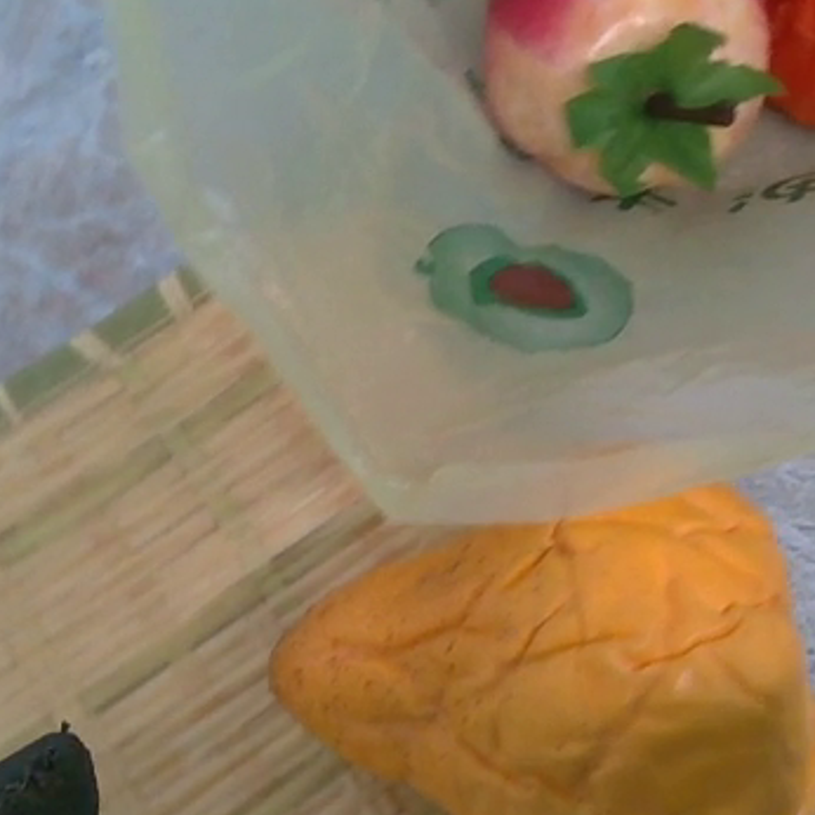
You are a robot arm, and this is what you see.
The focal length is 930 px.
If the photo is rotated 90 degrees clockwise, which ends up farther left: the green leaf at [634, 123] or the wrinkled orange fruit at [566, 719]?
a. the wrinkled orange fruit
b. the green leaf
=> a.
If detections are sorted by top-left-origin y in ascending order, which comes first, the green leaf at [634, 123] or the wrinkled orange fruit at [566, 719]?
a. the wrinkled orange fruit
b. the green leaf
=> b.
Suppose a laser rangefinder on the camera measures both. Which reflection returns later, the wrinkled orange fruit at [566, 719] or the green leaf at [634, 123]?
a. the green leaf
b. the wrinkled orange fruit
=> a.
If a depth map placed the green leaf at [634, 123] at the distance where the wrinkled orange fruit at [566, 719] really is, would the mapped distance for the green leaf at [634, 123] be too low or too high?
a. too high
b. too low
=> b.
